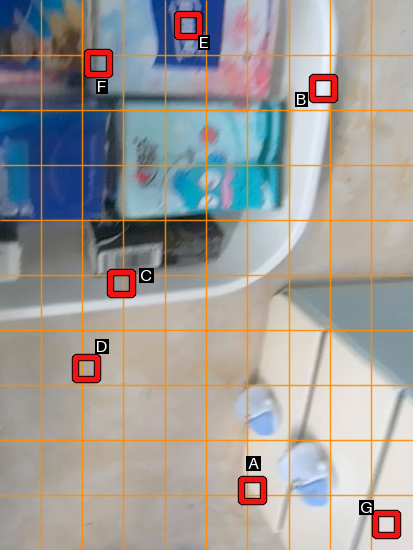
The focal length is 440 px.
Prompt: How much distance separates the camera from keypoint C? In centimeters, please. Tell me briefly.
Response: The camera is 21 cm from keypoint C.

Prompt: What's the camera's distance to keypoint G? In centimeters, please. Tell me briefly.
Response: 25 cm from the camera.

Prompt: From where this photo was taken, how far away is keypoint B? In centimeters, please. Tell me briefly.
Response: Keypoint B sits about 20 cm away.

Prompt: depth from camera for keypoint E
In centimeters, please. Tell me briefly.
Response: Depth: 17 cm.

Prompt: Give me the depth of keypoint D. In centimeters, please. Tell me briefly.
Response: Maybe 30 cm.

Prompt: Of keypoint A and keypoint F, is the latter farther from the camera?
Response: no

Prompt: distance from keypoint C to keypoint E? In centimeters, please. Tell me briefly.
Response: 12 cm

